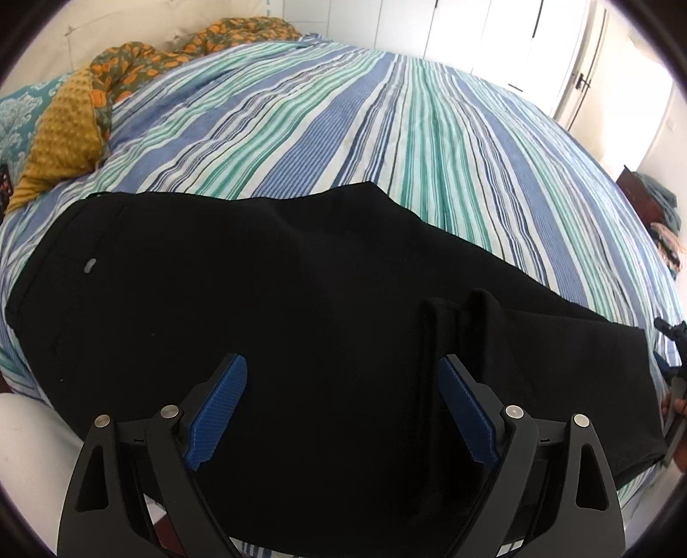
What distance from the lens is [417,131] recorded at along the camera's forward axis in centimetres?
34.7

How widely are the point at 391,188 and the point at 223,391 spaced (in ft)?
0.776

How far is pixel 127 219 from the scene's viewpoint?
14.3 centimetres

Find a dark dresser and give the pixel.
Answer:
(644,202)

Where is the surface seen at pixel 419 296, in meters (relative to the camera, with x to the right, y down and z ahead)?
(0.051, 0.009, 0.165)

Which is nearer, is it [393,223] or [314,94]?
[393,223]

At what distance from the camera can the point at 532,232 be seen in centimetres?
25.0

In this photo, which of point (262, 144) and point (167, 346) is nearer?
point (167, 346)

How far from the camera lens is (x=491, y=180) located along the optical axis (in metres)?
0.299

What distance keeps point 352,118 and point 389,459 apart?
411mm

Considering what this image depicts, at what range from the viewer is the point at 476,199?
270 mm

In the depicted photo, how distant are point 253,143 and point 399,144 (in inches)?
7.50

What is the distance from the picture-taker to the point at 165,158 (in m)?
0.262

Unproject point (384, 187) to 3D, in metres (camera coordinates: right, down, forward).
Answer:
(0.046, -0.098, 0.254)

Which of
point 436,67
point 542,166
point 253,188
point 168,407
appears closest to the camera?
point 168,407

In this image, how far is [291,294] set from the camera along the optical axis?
0.153m

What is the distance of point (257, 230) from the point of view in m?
0.161

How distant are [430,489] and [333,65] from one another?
0.913 metres
